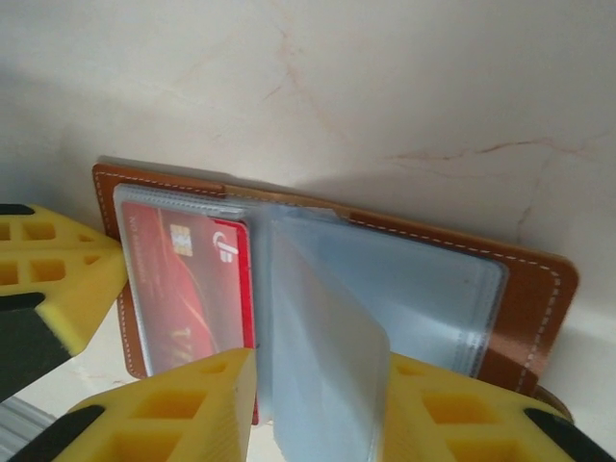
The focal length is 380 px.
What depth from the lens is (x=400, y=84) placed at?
0.097m

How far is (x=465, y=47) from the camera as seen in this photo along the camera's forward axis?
0.293 ft

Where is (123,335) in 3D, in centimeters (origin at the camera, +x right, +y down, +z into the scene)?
(-8.5, 4.8, 17.4)

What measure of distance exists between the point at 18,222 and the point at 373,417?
13.9 cm

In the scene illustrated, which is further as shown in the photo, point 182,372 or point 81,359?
point 81,359

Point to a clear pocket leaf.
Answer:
(327, 336)

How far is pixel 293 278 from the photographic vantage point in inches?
4.61

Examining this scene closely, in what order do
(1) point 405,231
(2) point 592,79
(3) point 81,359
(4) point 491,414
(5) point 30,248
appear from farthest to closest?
(3) point 81,359, (5) point 30,248, (1) point 405,231, (2) point 592,79, (4) point 491,414

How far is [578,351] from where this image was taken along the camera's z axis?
0.358 feet

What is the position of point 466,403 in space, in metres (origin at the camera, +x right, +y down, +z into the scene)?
(0.030, 0.032, 0.070)

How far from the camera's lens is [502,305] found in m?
0.102

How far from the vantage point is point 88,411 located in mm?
62

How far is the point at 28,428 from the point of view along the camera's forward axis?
0.267 m

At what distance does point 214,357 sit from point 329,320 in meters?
0.034

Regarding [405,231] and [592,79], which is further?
[405,231]

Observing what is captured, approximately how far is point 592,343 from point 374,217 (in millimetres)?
71

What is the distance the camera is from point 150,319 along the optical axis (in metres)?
0.154

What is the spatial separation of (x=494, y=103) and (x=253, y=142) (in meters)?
0.068
